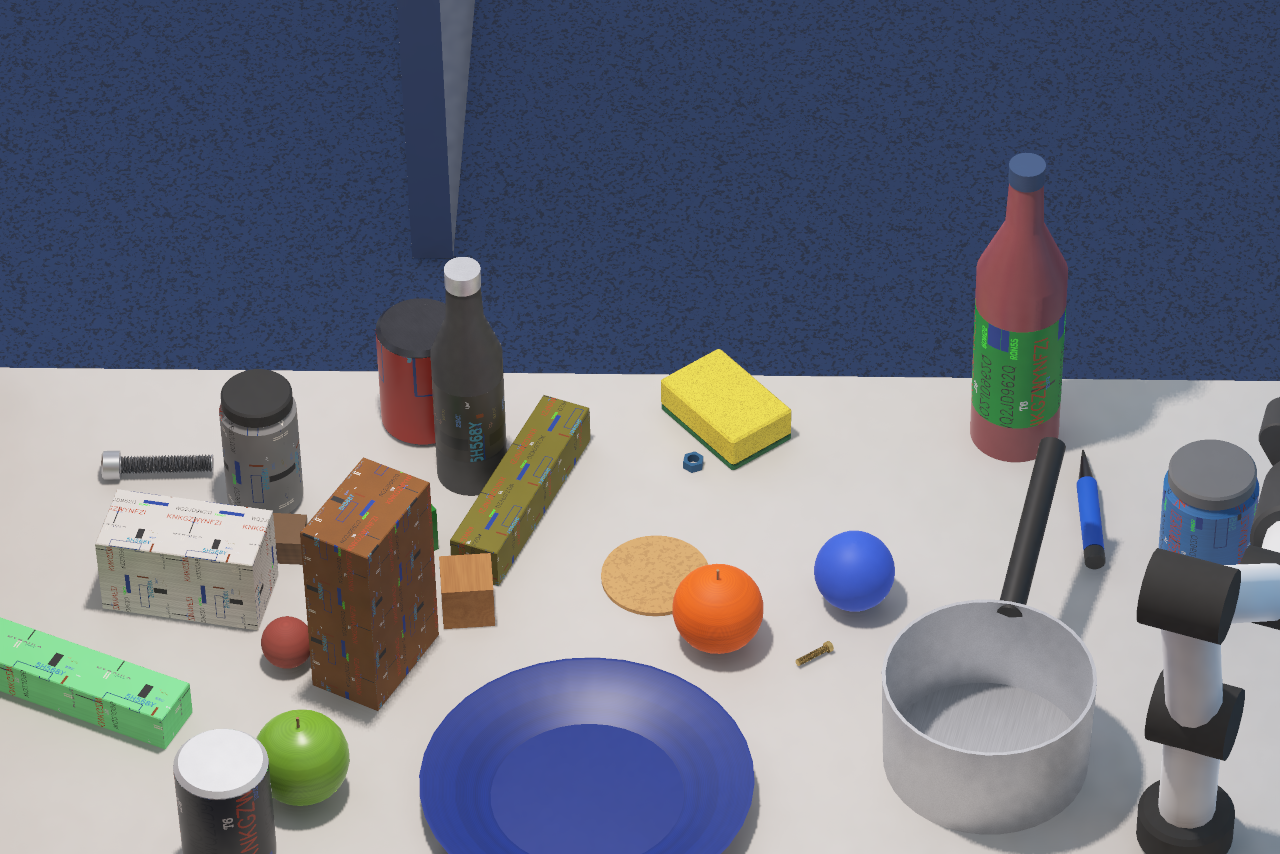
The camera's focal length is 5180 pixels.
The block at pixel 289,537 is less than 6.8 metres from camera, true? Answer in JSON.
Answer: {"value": true}
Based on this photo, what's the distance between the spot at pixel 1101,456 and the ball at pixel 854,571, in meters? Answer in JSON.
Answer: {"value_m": 0.29}
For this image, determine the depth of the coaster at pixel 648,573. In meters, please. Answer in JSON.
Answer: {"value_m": 4.31}
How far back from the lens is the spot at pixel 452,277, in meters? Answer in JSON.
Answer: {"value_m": 4.24}
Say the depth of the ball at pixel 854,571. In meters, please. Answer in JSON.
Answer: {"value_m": 4.23}
